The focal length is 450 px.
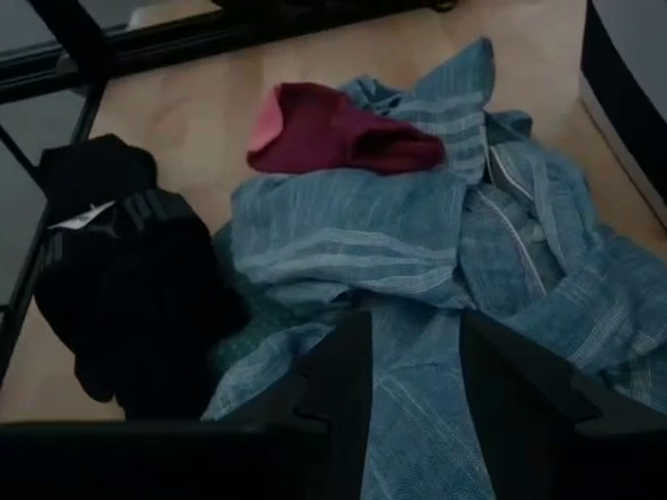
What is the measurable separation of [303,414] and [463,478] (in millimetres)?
98

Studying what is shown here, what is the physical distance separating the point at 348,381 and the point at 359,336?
0.72 inches

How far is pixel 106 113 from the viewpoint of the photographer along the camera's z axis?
1.821 ft

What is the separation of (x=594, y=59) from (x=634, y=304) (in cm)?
24.8

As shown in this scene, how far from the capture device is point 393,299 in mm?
205

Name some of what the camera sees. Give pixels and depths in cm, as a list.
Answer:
- striped shirt [482,264]: 21.1 cm

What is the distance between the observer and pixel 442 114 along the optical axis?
286 millimetres

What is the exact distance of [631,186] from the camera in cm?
33.8

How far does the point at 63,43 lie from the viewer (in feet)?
1.824

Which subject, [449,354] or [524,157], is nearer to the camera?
[449,354]

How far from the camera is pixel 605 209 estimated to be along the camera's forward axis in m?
0.332

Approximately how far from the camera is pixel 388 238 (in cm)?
22.0

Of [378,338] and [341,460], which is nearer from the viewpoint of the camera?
[341,460]

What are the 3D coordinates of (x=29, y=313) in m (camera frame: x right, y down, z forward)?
(-0.252, 0.053, 0.394)

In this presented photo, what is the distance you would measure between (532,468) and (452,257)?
149 mm

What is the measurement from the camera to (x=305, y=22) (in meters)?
0.567

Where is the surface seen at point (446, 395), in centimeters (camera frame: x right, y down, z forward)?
(4.0, 5.0, 15.3)

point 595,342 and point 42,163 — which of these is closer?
point 595,342
